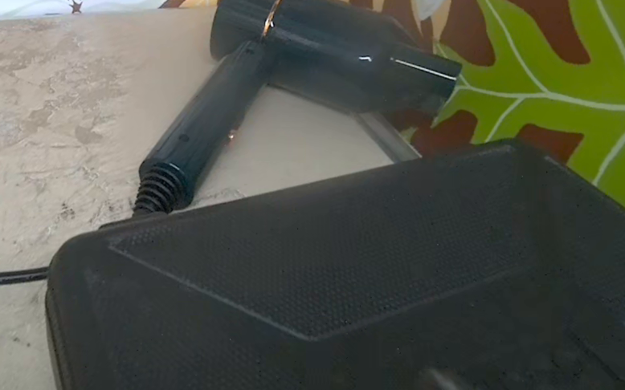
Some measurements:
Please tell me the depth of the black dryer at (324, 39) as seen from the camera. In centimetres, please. Roughly 36 centimetres.
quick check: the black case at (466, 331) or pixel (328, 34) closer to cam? The black case at (466, 331).
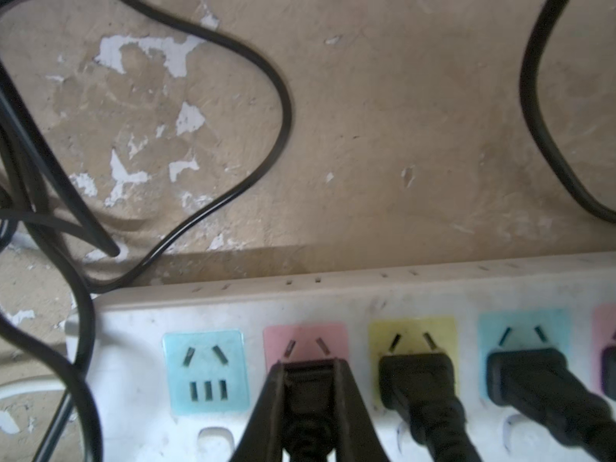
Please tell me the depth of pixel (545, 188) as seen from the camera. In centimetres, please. Roughly 13 centimetres.
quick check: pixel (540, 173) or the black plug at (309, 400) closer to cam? The black plug at (309, 400).
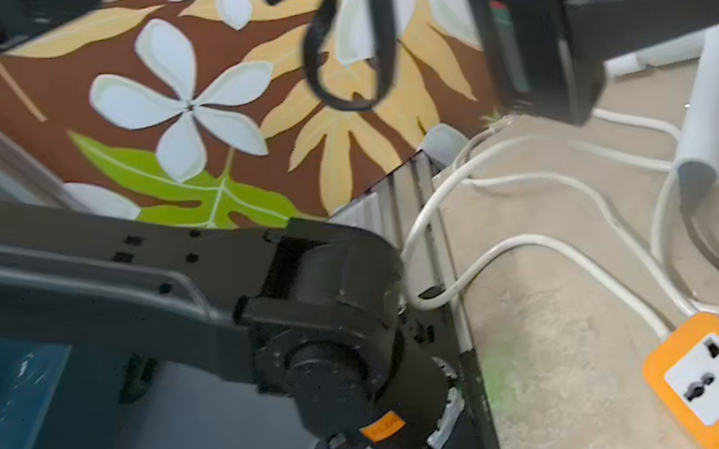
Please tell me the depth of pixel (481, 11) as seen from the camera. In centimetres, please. Roughly 13 centimetres.
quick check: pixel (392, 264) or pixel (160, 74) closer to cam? Pixel (392, 264).
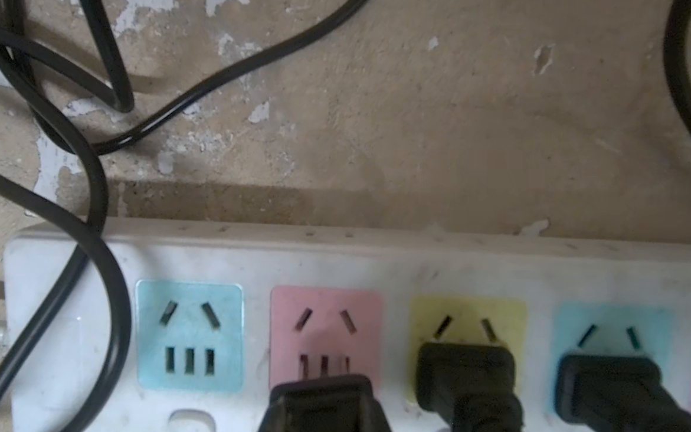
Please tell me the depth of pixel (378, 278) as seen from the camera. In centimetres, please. Roughly 12 centimetres.
